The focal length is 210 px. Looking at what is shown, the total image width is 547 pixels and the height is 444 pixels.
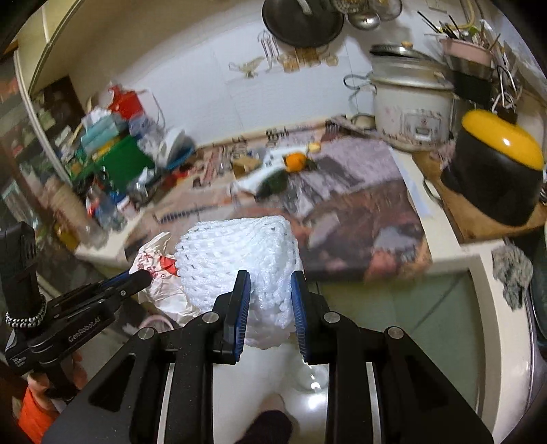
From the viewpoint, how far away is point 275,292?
121mm

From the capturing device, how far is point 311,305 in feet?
0.28

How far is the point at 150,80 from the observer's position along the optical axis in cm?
63.0

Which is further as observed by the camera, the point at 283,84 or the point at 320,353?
the point at 283,84

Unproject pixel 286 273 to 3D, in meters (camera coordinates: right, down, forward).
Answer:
(0.012, 0.030, 0.128)

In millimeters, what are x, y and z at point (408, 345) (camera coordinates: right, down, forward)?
(51, 43, 54)

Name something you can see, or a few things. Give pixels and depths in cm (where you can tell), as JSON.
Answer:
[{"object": "rice cooker", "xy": [414, 106], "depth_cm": 35.2}, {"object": "pan", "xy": [303, 20]}, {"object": "foam net sleeve", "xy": [239, 259]}, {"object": "lidded pot", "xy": [495, 167]}]

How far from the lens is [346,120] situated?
1.934 feet

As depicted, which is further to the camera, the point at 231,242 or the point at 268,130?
the point at 268,130

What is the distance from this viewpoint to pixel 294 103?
2.165ft

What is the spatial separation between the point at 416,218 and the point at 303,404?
0.46m

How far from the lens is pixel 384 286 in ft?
1.18

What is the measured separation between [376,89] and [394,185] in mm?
278

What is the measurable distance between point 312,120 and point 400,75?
1.284ft

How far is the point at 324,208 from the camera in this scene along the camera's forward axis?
41.2 centimetres

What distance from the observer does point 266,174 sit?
1.603 feet

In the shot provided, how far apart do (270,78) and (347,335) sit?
772 mm

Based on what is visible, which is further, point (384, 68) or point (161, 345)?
point (384, 68)
